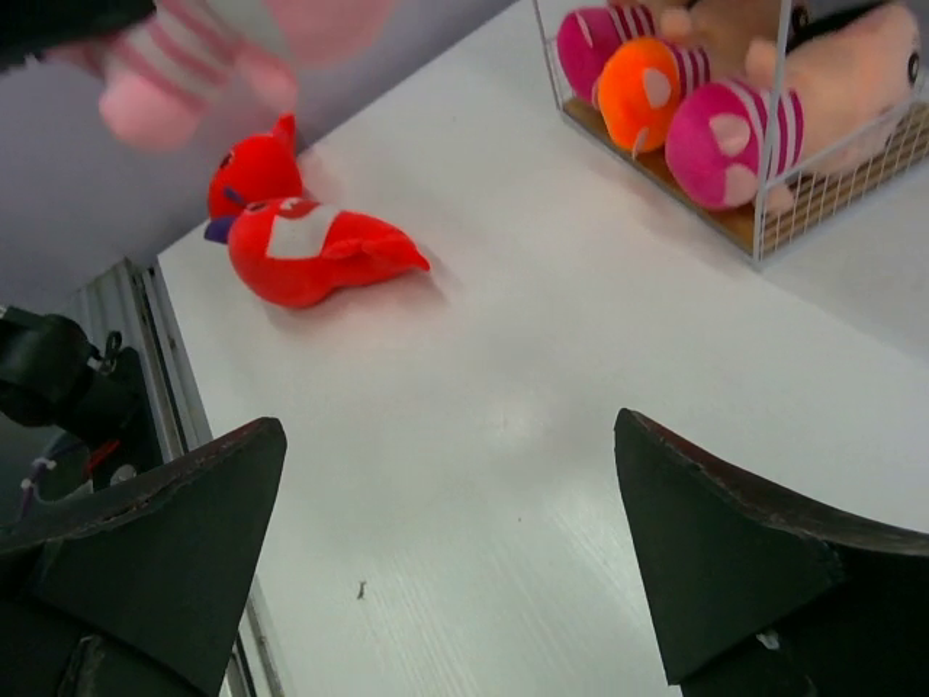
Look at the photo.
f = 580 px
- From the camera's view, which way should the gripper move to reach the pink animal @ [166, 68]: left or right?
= left
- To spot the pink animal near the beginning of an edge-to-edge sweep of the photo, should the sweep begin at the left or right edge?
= left
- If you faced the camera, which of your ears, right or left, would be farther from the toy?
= left
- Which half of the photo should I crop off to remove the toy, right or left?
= left
